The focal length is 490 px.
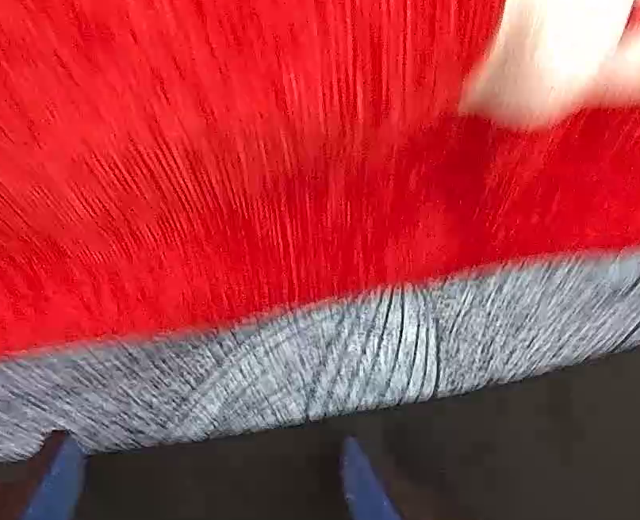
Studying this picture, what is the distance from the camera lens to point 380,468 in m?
0.106

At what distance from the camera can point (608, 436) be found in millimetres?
163

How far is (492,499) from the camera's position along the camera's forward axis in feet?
0.487

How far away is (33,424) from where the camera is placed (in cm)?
13.7

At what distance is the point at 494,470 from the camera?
6.05 inches

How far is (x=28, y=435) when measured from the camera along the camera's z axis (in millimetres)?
137

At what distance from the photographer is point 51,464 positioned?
8.8cm

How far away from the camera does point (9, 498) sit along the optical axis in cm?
7.3
